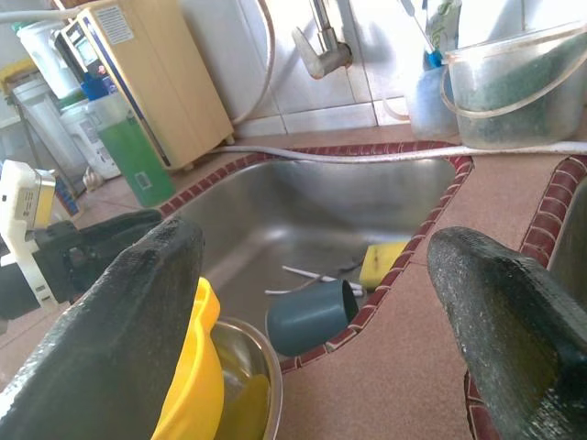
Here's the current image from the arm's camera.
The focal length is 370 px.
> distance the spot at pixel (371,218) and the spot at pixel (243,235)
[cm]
23.0 centimetres
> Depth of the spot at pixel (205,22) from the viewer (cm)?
63.4 centimetres
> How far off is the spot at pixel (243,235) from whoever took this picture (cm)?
63.6 centimetres
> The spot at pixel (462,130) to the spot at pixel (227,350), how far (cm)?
29.2 centimetres
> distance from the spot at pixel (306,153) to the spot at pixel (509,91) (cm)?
28.2 centimetres
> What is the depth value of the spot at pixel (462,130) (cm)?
35.4 centimetres
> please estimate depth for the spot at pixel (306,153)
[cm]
53.4 centimetres
